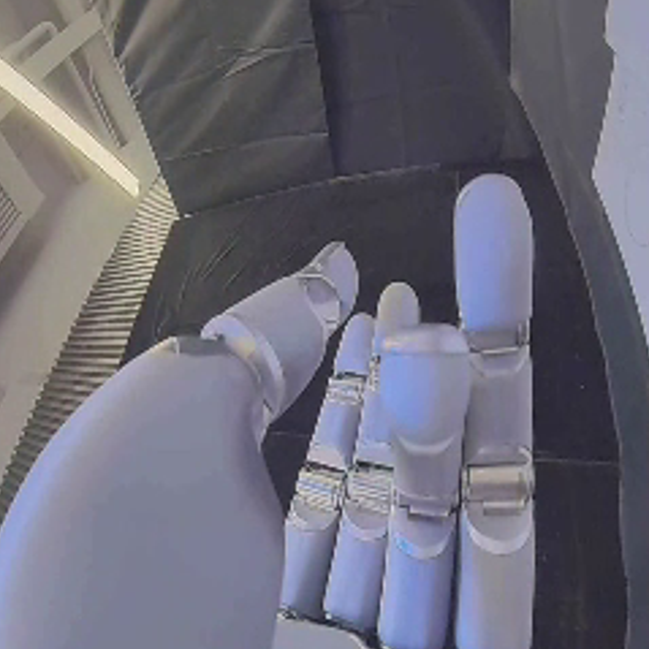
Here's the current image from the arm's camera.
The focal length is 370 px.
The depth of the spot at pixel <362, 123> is 1.294 metres.
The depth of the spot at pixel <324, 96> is 1.251 metres.
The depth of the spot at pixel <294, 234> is 1.327 metres.
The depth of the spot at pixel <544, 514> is 0.696 metres.
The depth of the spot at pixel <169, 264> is 1.524 metres.
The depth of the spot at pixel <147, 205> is 2.015 metres.
